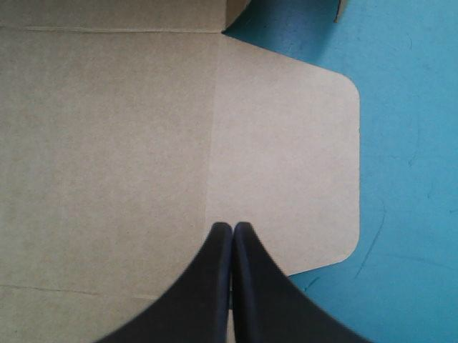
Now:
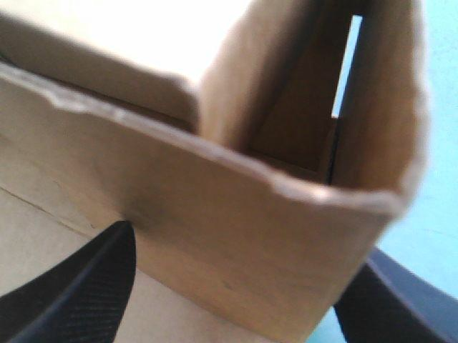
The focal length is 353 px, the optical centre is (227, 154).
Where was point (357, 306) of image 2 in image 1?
on the gripper
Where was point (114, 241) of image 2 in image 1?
on the gripper
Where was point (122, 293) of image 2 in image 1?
on the gripper
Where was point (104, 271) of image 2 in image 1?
on the gripper
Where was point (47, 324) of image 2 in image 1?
on the gripper
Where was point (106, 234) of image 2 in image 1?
on the gripper
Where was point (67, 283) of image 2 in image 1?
on the gripper
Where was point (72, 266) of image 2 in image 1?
on the gripper
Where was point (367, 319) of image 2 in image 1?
on the gripper
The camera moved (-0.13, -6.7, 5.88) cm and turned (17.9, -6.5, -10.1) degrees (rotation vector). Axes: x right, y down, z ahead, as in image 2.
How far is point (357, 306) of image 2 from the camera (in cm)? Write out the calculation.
In image 1: it moves with the camera, so can't triangulate
Estimated depth ≈ 9.8 cm
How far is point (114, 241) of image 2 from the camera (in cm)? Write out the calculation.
In image 1: it moves with the camera, so can't triangulate
Estimated depth ≈ 10.2 cm
